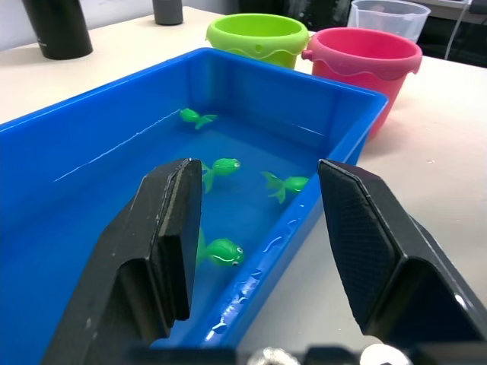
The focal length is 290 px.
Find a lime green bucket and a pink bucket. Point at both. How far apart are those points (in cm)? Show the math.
Lime green bucket: pixel (268, 43), depth ≈ 28.7 cm
Pink bucket: pixel (370, 70), depth ≈ 26.0 cm
Difference across the image ≈ 9.8 cm
Depth difference = 28.7 − 26.0 = 2.7 cm
Straight-line distance = √(difference across the image² + depth difference²) = √(9.8² + 2.7²) = 10.2 cm
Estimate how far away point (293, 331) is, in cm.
15.6
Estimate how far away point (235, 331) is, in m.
0.108
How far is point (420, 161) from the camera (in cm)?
29.2
